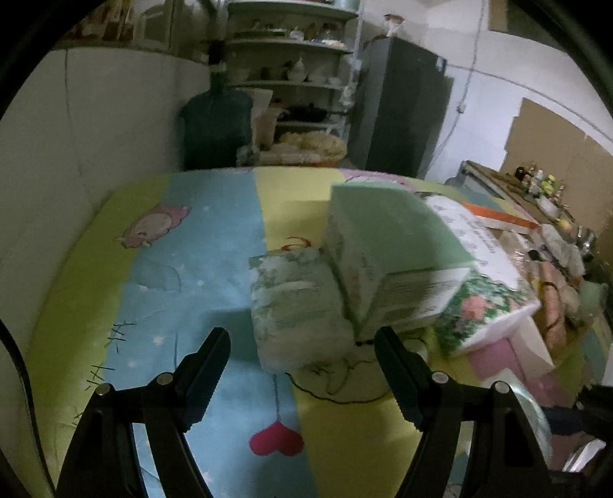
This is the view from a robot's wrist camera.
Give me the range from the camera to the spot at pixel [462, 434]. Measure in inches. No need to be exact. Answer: about 4 inches
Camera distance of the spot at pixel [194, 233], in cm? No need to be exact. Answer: about 21 centimeters
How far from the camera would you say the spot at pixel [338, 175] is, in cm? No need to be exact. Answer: about 33 centimeters
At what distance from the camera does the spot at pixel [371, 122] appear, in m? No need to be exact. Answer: about 1.56 meters
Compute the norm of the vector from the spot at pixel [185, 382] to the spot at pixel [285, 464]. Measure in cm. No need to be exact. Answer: about 7 centimeters
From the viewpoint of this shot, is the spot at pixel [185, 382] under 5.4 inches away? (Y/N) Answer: Y
